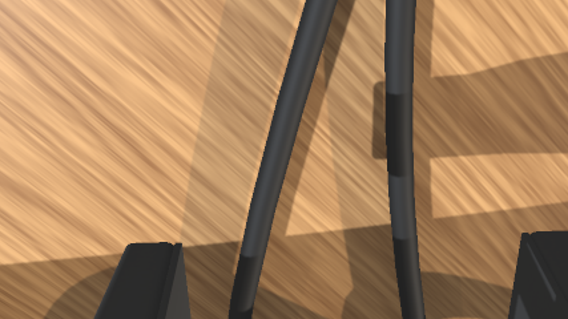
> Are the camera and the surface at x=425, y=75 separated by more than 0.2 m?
No
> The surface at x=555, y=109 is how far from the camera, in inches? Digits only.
6.6
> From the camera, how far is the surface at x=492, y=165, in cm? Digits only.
17.6
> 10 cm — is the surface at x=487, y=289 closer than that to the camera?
No
